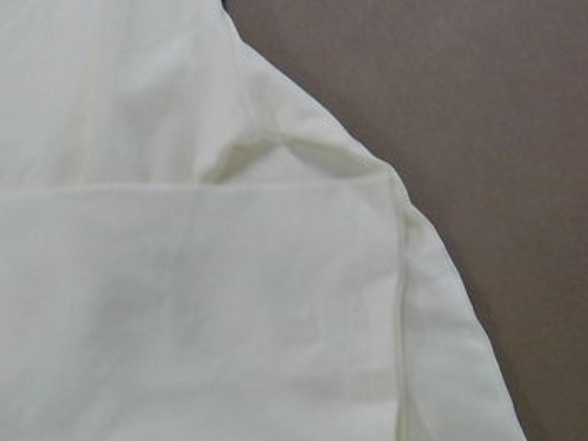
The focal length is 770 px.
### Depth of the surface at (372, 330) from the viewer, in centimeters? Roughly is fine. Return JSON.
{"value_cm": 28}

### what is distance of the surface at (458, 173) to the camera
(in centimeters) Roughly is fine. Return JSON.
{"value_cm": 30}

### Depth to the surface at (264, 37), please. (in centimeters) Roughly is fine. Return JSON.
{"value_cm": 35}

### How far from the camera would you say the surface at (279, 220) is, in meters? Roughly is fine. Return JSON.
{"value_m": 0.31}

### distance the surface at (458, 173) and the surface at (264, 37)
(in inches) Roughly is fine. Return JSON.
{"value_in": 4}

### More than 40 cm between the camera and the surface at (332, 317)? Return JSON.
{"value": false}

